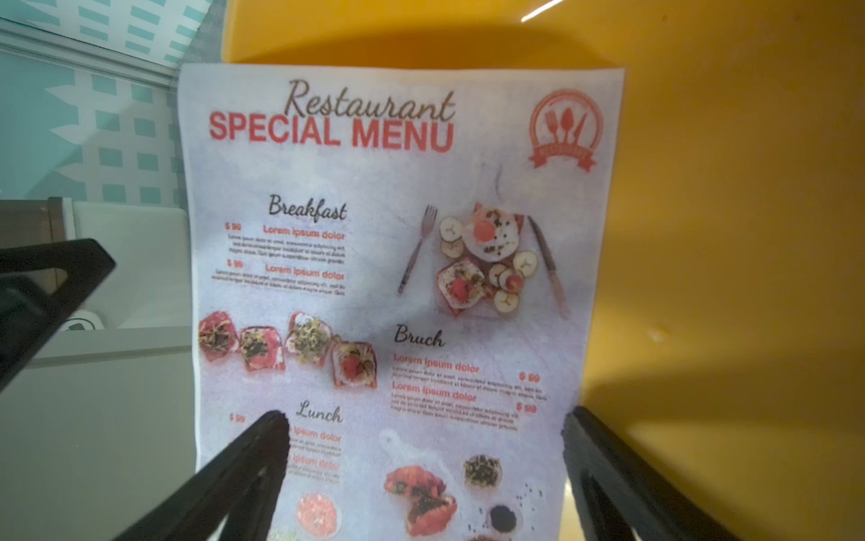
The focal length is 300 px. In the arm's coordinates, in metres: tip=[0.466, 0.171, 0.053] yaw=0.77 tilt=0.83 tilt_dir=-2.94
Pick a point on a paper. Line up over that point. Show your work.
Paper: at (398, 201)
Where the gripper would land: (461, 411)
Offset right in the picture ≈ -0.015 m
Offset up in the picture ≈ 0.069 m
Picture right, in the arm's axes = (cos(yaw), sin(yaw)) = (cos(0.77), sin(0.77)) = (0.718, 0.696)
Picture up, in the arm's axes = (-sin(yaw), cos(yaw)) = (-0.696, 0.718)
Move = offset right * picture right + offset up * picture up = -0.015 * (0.718, 0.696) + 0.069 * (-0.696, 0.718) = (-0.059, 0.039) m
Goal = tip + move = (0.466, 0.171) + (-0.059, 0.039) = (0.407, 0.210) m
Distance to move = sqrt((-0.059)^2 + 0.039^2) = 0.071 m
Lined up already (within 0.02 m)? 0.071 >= 0.02, so no
